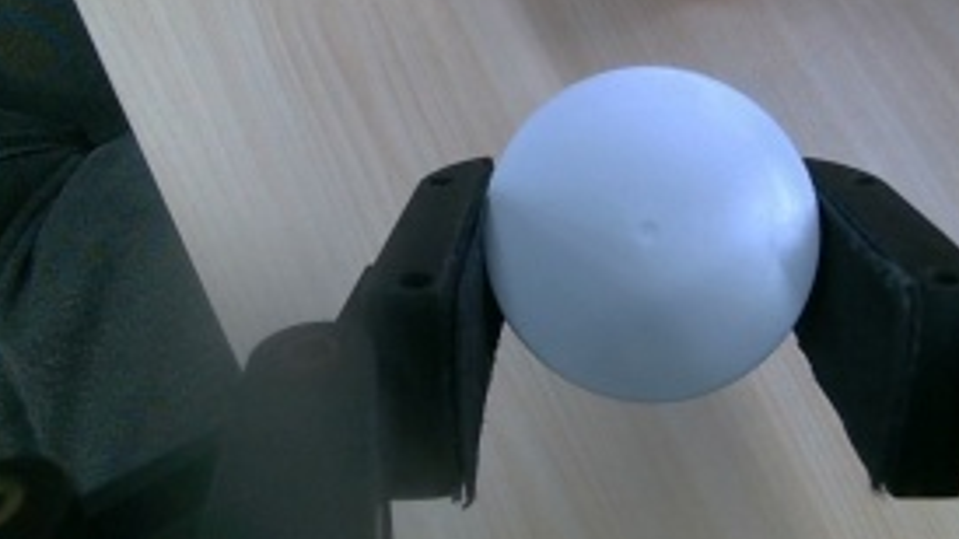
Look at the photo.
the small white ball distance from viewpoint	0.088 m
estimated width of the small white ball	0.039 m
